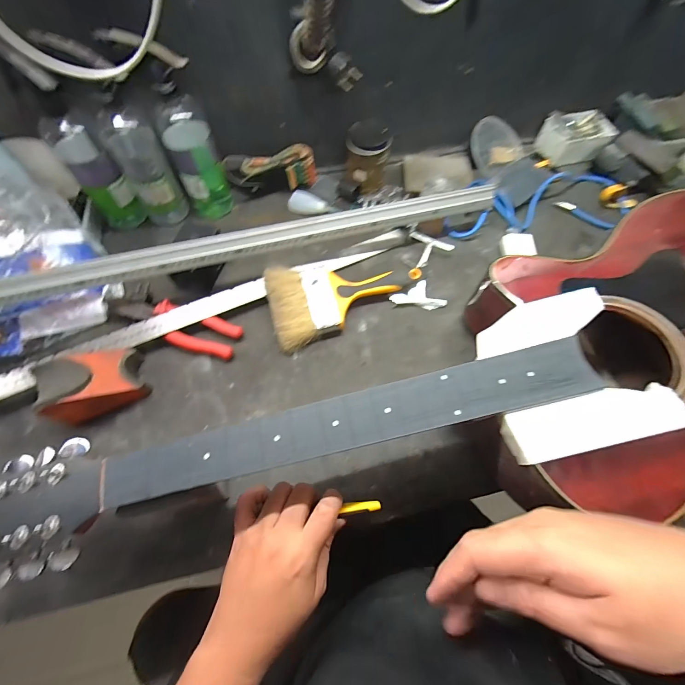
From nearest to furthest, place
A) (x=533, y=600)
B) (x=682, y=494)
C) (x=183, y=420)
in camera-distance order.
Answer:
(x=533, y=600), (x=682, y=494), (x=183, y=420)

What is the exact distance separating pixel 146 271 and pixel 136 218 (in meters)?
0.20

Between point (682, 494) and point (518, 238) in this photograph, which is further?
point (518, 238)

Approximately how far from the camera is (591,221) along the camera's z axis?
0.56 metres

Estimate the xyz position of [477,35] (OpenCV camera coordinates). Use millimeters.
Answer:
(199, -453, 489)

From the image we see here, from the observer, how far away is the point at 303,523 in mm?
312

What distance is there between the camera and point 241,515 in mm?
331

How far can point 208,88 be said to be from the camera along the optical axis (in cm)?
44.3

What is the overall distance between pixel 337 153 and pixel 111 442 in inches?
22.43

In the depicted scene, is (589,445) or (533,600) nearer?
(533,600)

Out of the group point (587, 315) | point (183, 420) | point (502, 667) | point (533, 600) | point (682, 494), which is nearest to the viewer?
point (533, 600)

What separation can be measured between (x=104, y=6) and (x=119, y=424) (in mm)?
497

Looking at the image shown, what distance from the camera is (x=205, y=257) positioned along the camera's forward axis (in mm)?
448

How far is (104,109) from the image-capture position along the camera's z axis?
42.4 cm

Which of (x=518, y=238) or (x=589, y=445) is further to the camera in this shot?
(x=518, y=238)

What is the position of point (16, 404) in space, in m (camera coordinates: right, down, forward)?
(-0.420, 0.080, 0.428)

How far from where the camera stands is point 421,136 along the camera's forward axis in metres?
0.60

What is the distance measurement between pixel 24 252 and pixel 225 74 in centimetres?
34.6

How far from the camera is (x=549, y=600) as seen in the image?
0.20 m

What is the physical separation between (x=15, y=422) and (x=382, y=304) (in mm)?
509

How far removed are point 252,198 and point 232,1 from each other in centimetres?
25.7

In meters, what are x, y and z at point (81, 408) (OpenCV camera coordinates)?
(-0.305, 0.076, 0.387)

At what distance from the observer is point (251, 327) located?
47.8 cm
